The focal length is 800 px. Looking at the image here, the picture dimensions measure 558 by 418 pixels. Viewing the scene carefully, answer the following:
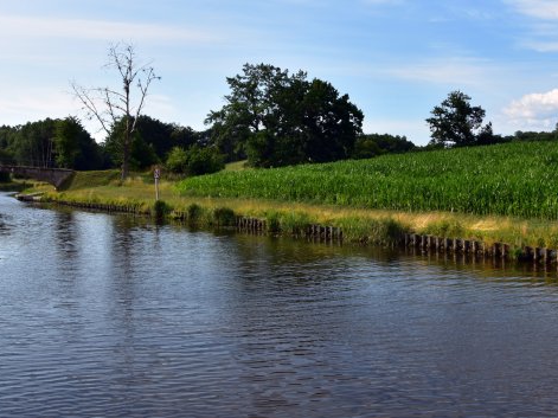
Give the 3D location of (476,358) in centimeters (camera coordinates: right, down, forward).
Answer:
(456, 344, 1830)

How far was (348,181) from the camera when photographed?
5872cm

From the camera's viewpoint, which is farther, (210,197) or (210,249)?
(210,197)

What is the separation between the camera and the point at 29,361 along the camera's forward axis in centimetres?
1825

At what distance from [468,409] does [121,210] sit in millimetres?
59660

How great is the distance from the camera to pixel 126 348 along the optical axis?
19.4 m

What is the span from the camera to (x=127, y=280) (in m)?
30.1

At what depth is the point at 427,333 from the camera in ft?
68.1

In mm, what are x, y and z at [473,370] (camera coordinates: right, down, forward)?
(4240, 3516, 17337)

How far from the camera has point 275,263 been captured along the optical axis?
34751 mm

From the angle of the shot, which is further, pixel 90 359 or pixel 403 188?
pixel 403 188

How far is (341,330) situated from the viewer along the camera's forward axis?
21257 mm

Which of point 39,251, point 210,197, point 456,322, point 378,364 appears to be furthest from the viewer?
point 210,197

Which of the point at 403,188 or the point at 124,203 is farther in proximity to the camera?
the point at 124,203

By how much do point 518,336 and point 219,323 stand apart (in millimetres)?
7979

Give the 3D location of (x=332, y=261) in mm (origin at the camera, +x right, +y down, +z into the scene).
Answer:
(2362, 2310, 35238)

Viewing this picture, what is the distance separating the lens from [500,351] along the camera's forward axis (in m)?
18.9

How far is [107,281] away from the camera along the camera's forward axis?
98.1ft

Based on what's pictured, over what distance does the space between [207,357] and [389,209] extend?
32499mm

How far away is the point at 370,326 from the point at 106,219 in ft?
143

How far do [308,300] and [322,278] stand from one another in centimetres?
453

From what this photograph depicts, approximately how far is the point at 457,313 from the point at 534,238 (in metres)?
11.7

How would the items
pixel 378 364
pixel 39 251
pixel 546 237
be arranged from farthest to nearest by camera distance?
pixel 39 251 → pixel 546 237 → pixel 378 364
